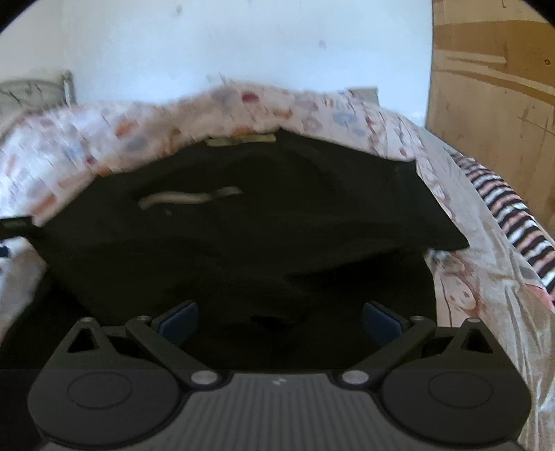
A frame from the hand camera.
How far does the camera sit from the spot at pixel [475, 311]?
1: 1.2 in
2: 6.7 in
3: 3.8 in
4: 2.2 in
2: 6.7 in
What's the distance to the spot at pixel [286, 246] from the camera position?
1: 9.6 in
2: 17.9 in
1: 9.6 in
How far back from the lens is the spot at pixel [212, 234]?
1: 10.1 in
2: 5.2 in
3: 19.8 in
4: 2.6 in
1: 10.1 in
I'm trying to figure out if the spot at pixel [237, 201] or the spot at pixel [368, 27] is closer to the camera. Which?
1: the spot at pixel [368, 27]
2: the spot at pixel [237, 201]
2: the spot at pixel [237, 201]
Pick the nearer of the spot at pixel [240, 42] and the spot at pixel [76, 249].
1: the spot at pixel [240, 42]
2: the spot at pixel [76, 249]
2: the spot at pixel [76, 249]
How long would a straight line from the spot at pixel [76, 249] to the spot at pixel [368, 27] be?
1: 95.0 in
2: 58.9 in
2: 58.9 in
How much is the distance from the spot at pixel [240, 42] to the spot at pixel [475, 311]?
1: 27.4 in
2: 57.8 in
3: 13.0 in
2: 57.8 in
